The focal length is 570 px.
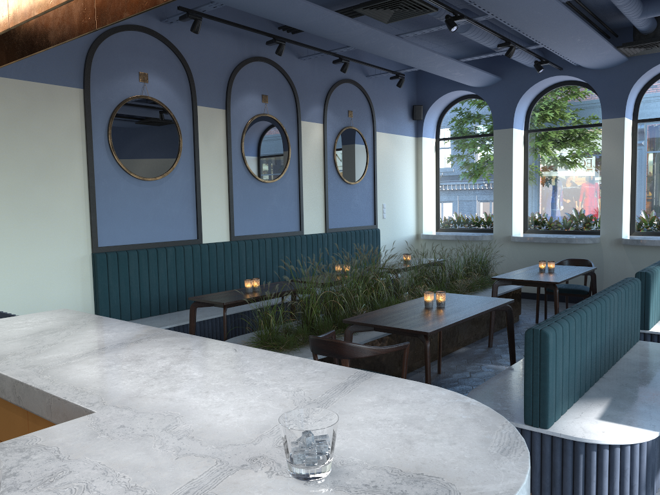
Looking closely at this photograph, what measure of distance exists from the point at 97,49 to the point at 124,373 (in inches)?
181

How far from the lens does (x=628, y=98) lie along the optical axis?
26.0 feet

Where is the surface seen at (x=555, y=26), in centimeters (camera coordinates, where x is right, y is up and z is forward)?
(238, 233, 602)

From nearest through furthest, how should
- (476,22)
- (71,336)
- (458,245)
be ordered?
(71,336) → (476,22) → (458,245)

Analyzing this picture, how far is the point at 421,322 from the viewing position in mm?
3920

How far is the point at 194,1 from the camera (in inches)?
246

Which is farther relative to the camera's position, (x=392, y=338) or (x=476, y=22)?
(x=476, y=22)

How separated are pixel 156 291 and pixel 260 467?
5.11 metres

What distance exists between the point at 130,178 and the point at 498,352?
13.6ft

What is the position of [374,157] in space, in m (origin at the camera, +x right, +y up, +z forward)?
(0.70, 1.42, 9.00)

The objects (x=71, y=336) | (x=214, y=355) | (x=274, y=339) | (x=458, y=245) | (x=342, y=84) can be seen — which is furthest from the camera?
(x=458, y=245)

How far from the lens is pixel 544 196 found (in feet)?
30.2

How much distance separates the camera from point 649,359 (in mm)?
3983

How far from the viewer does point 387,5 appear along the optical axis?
5552 mm

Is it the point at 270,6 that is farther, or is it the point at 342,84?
the point at 342,84

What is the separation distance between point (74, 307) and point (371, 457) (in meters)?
4.87

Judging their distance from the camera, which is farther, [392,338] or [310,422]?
[392,338]

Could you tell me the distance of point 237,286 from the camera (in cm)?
677

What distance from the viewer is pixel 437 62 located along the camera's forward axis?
7.60 metres

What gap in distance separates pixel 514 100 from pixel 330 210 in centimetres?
343

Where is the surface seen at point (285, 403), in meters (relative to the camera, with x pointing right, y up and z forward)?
(-0.11, -0.39, 1.42)

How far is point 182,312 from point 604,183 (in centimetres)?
612

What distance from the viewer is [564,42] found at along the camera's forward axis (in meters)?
6.65
